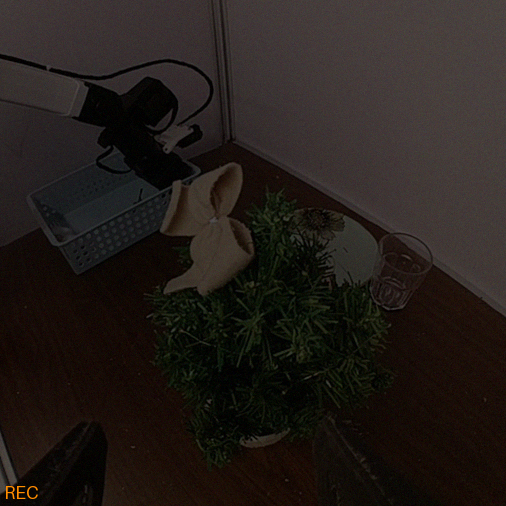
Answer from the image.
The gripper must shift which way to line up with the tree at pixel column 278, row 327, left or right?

Right

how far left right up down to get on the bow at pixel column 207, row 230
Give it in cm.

Left by 0.0 cm and up by 0.3 cm

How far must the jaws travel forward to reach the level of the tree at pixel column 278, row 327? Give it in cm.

8.4 cm

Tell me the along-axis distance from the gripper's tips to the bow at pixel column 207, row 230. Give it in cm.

16.3 cm

